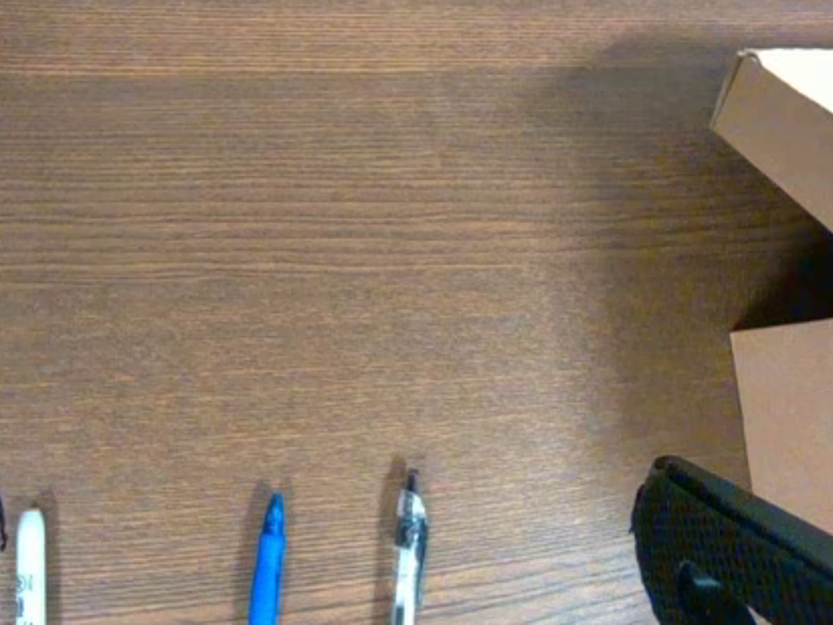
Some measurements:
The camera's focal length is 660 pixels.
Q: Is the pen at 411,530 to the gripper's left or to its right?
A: Right for the pen at 411,530.
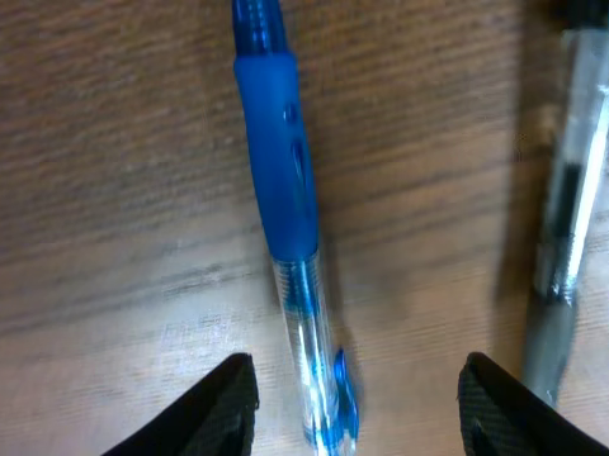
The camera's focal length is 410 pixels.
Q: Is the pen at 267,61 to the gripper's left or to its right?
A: Left for the pen at 267,61.
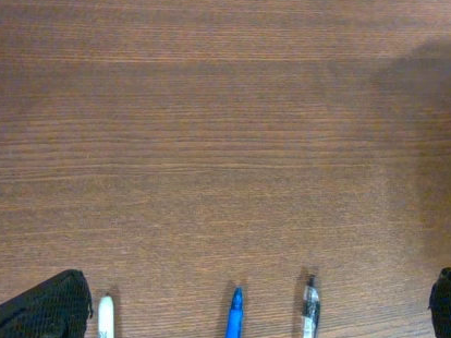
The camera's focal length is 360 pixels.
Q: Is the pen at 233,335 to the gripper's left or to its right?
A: Left for the pen at 233,335.
